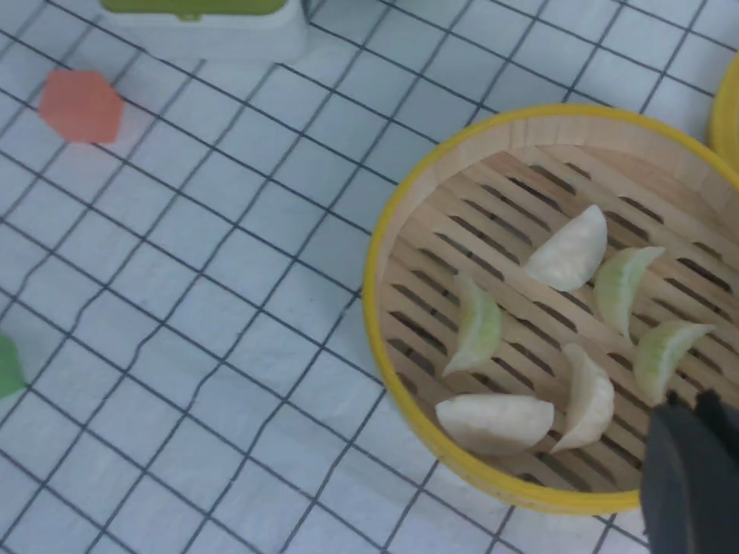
### distance from the steamer located at 372,308 to the dumplings located at 573,249?
~12.5cm.

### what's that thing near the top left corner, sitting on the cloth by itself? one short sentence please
it's a small red-orange block with a hexagonal look.

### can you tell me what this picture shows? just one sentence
a bamboo steamer holding a few white and pale green dumpling-like pieces sits on a white cloth with a dark grid pattern, with some colored objects around it and part of a dark gripper at the lower right.

### Report the depth value at the steamer located at 372,308.
~37.0cm.

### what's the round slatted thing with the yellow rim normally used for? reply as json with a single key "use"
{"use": "steaming food"}

### Range to pixel 457,159?
~40.9cm.

